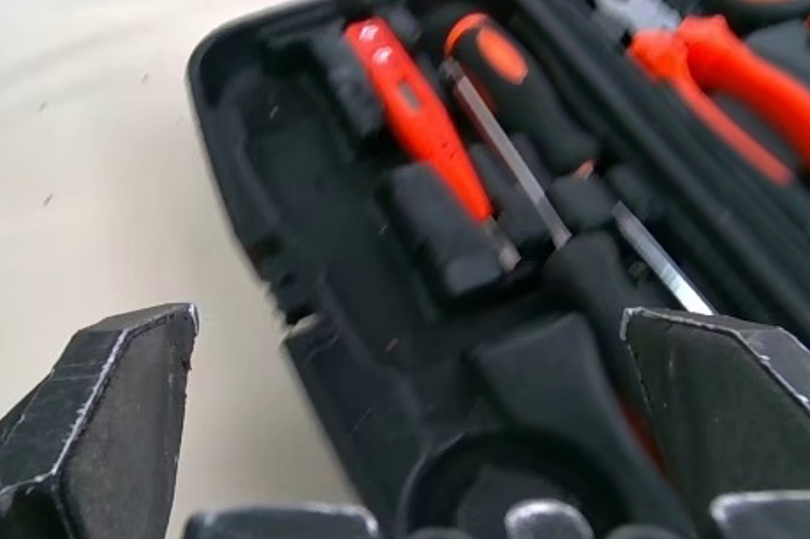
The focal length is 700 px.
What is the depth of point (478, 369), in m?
0.201
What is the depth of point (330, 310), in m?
0.201
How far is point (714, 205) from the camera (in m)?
0.223
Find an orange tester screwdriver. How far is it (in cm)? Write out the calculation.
Position in the image: (421, 125)
Opposite edges: (413, 156), (455, 131)
Span in pixels = √((455 − 413)² + (156 − 131)²) = 49 px
True span ≈ 1.7 cm
Distance = focal length × true span / span in pixels = 700 × 1.7 / 49 = 24.3 cm
